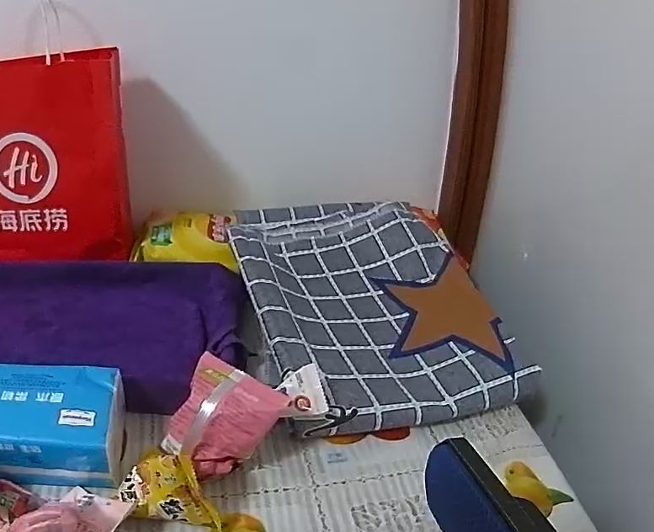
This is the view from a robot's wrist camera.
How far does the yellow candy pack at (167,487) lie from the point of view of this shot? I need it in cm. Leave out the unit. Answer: 30.7
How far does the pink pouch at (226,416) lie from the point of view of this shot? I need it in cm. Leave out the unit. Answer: 35.0
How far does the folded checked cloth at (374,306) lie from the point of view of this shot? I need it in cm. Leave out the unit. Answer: 56.6
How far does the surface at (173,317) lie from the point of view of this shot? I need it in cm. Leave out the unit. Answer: 53.3
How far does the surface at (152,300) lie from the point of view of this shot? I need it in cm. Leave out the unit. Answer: 55.3
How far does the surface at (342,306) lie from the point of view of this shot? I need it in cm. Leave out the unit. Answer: 55.6
